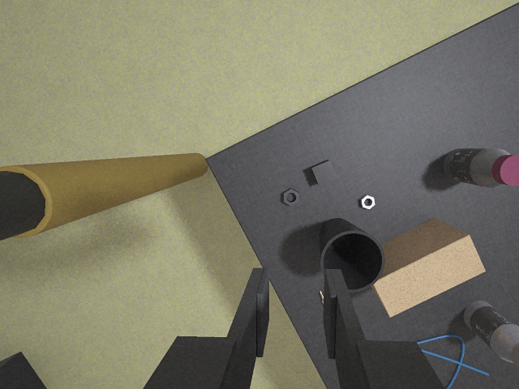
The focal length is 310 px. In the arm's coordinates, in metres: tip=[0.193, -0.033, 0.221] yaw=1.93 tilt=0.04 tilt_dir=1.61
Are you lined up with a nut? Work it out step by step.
Nut: pixel (291, 202)
Where the gripper would land: (289, 193)
Error right in the image ≈ 0.002 m
Error up in the image ≈ -0.011 m
Image right, in the arm's axes = (cos(yaw), sin(yaw)) = (cos(1.93), sin(1.93)) = (-0.352, 0.936)
Image up, in the arm's axes = (-sin(yaw), cos(yaw)) = (-0.936, -0.352)
Move = error right × image right + error up × image up = 0.002 × (-0.352, 0.936) + (-0.011) × (-0.936, -0.352) = (0.010, 0.006) m
Goal = tip + move = (0.193, -0.033) + (0.010, 0.006) = (0.203, -0.027) m
Distance to move = √(0.010² + 0.006²) = 0.012 m
Lined up (within 0.02 m)? 0.012 < 0.02, so yes
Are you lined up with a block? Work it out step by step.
Block: pixel (323, 172)
Where the gripper would land: (289, 193)
Error right in the image ≈ 0.041 m
Error up in the image ≈ 0.029 m
Image right, in the arm's axes = (cos(yaw), sin(yaw)) = (cos(1.93), sin(1.93)) = (-0.352, 0.936)
Image up, in the arm's axes = (-sin(yaw), cos(yaw)) = (-0.936, -0.352)
Move = error right × image right + error up × image up = 0.041 × (-0.352, 0.936) + 0.029 × (-0.936, -0.352) = (-0.042, 0.028) m
Goal = tip + move = (0.193, -0.033) + (-0.042, 0.028) = (0.151, -0.005) m
Distance to move = √((-0.042)² + 0.028²) = 0.050 m
Lined up (within 0.02 m)? 0.050 ≥ 0.02, so no
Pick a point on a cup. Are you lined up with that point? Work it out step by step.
Cup: pixel (351, 254)
Where the gripper would land: (289, 193)
Error right in the image ≈ 0.078 m
Error up in the image ≈ -0.072 m
Image right, in the arm's axes = (cos(yaw), sin(yaw)) = (cos(1.93), sin(1.93)) = (-0.352, 0.936)
Image up, in the arm's axes = (-sin(yaw), cos(yaw)) = (-0.936, -0.352)
Move = error right × image right + error up × image up = 0.078 × (-0.352, 0.936) + (-0.072) × (-0.936, -0.352) = (0.040, 0.098) m
Goal = tip + move = (0.193, -0.033) + (0.040, 0.098) = (0.233, 0.065) m
Distance to move = √(0.040² + 0.098²) = 0.106 m
Lined up (within 0.02 m)? 0.106 ≥ 0.02, so no
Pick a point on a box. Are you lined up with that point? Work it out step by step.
Box: pixel (425, 265)
Where the gripper would land: (289, 193)
Error right in the image ≈ 0.146 m
Error up in the image ≈ -0.064 m
Image right, in the arm's axes = (cos(yaw), sin(yaw)) = (cos(1.93), sin(1.93)) = (-0.352, 0.936)
Image up, in the arm's axes = (-sin(yaw), cos(yaw)) = (-0.936, -0.352)
Move = error right × image right + error up × image up = 0.146 × (-0.352, 0.936) + (-0.064) × (-0.936, -0.352) = (0.009, 0.159) m
Goal = tip + move = (0.193, -0.033) + (0.009, 0.159) = (0.202, 0.126) m
Distance to move = √(0.009² + 0.159²) = 0.159 m
Lined up (within 0.02 m)? 0.159 ≥ 0.02, so no
